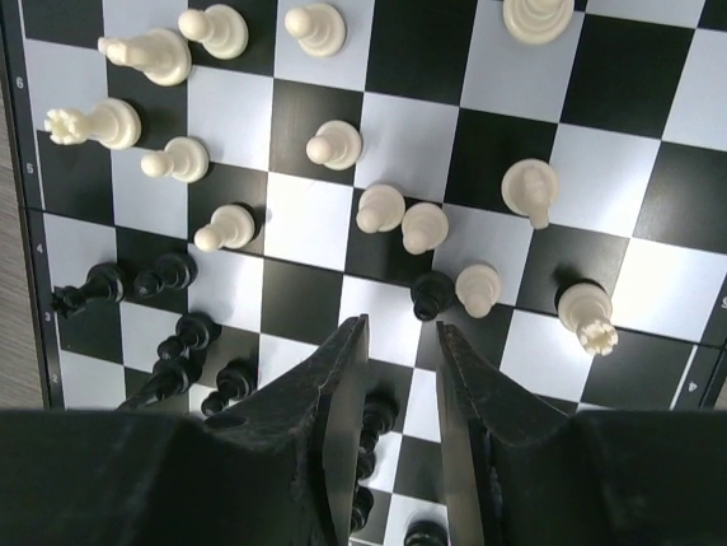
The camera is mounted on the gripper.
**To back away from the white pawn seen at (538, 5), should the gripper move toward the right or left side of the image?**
left

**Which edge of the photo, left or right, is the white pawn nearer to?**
right

